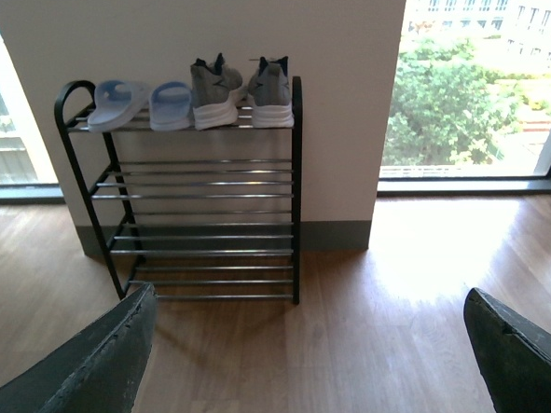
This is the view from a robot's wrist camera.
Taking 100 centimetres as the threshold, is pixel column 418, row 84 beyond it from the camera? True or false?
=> True.
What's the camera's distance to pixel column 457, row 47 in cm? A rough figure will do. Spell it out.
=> One hundred twenty-five centimetres.
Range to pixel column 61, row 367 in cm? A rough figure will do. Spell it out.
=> Seven centimetres.
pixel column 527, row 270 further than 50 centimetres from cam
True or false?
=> True.
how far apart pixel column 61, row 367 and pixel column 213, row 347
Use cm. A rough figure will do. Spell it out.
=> Eighty-nine centimetres.
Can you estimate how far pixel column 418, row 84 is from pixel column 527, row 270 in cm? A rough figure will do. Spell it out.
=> Seventy-two centimetres.
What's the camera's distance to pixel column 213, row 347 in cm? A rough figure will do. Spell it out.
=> Eighty-nine centimetres.
